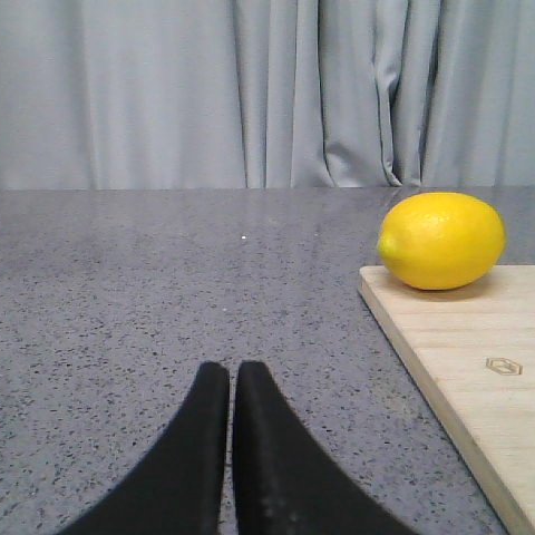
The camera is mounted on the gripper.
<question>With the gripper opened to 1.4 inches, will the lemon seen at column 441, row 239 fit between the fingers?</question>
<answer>Nope.</answer>
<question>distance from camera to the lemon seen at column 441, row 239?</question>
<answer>33.7 centimeters.</answer>
